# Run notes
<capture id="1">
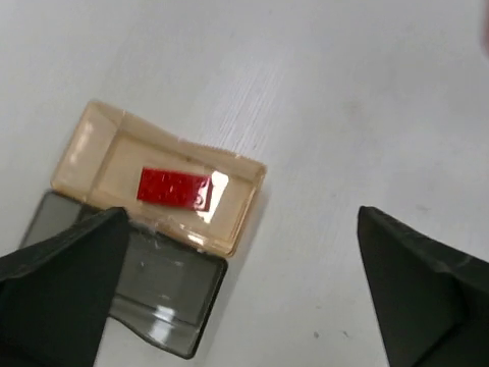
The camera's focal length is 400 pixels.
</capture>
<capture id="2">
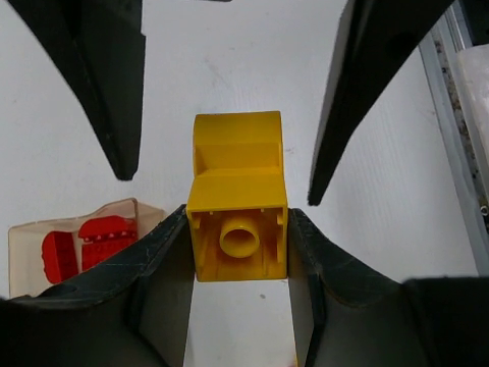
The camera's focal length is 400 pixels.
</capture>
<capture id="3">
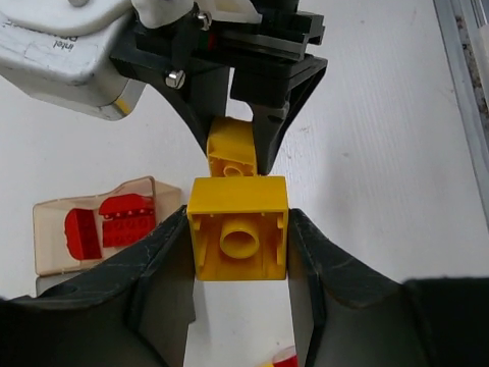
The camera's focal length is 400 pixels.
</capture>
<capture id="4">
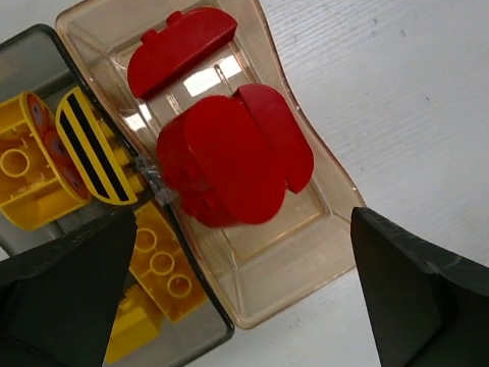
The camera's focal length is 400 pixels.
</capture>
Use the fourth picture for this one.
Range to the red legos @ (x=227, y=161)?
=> 17.5 cm
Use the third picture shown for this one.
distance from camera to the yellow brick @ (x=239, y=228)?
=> 12.8 cm
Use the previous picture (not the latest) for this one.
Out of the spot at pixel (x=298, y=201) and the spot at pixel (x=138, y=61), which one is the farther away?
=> the spot at pixel (x=298, y=201)
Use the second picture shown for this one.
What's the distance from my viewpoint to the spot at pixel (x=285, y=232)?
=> 13.0 cm
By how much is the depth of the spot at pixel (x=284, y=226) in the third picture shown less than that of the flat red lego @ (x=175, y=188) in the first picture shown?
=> 23.6 cm
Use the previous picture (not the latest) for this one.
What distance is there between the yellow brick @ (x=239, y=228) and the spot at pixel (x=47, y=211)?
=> 40.4 cm
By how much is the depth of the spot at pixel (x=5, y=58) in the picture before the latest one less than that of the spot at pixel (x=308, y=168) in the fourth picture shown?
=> 9.8 cm
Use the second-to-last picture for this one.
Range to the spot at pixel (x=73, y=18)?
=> 10.5 cm
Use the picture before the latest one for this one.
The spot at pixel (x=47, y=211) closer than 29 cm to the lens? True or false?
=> false
